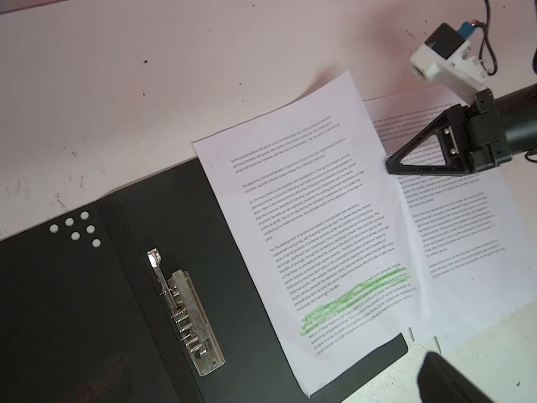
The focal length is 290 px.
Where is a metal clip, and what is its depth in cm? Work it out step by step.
Position in the image: (180, 295)
Endpoints: (171, 315), (200, 303)
Apparent size = √((200 − 171)² + (315 − 303)²) = 31 px
Real size ≈ 3.1 cm
Depth = focal length × real size / apparent size = 290 × 3.1 / 31 = 29.0 cm
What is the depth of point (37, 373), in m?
0.274
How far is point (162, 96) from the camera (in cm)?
33.8
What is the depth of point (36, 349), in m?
0.277
